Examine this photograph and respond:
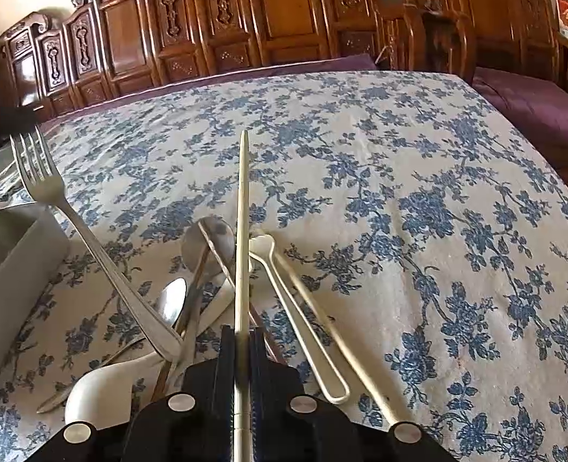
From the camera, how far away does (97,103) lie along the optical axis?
1.328 m

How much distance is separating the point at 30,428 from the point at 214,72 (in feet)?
4.359

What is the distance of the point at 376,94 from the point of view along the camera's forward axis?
1.623 ft

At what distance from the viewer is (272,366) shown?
96 millimetres

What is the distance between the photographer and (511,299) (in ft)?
0.624

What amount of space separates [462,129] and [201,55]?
1138mm

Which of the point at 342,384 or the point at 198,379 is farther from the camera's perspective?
the point at 342,384

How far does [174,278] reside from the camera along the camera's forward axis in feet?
0.799

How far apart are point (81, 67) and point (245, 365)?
67.26 inches

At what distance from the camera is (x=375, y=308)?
204mm

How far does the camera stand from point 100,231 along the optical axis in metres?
0.308

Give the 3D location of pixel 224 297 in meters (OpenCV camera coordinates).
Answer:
(-0.041, 0.046, 0.224)

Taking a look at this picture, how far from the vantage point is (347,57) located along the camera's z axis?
3.615 feet

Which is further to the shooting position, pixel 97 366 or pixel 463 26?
pixel 463 26

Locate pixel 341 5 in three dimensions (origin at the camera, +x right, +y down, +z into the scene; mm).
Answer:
(242, -843, 1031)

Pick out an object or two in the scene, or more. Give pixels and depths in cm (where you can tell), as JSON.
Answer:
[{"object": "pale chopstick", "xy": [242, 225]}, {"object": "steel fork", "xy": [92, 242]}, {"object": "pale fork", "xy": [298, 308], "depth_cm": 20.0}, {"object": "white ladle spoon", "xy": [114, 386], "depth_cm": 15.3}, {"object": "blue floral cloth", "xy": [433, 215], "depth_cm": 26.3}]

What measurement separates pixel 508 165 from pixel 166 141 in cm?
45.2

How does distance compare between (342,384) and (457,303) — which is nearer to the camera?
(342,384)
